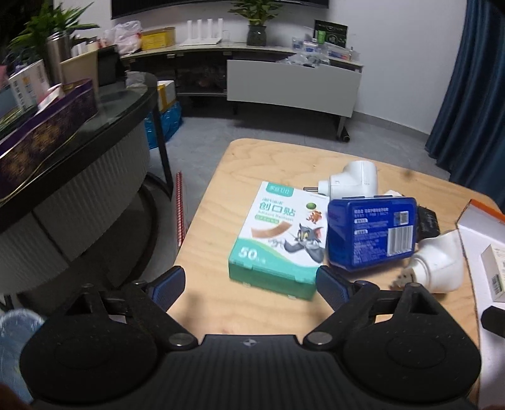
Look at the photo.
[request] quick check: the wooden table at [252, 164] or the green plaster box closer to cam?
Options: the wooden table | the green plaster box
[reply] the green plaster box
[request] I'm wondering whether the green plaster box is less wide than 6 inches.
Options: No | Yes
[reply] Yes
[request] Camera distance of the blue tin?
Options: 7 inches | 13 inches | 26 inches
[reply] 7 inches
